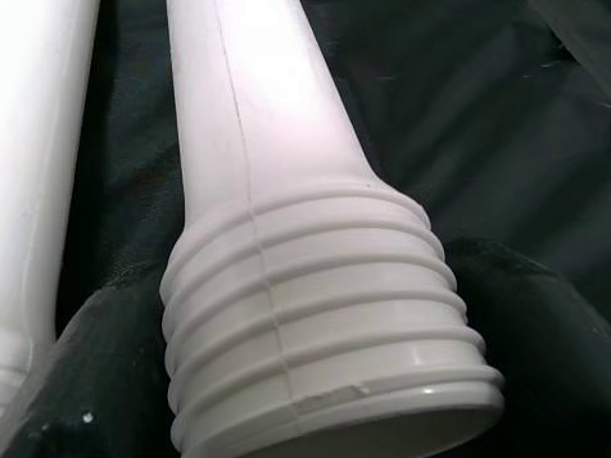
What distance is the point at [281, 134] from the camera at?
0.080 metres.
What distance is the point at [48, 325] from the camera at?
0.081 metres.
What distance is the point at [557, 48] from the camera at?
0.169 metres.
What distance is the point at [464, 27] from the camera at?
0.179 metres.
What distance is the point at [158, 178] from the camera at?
0.125 metres.
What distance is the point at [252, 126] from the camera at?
0.082 metres.
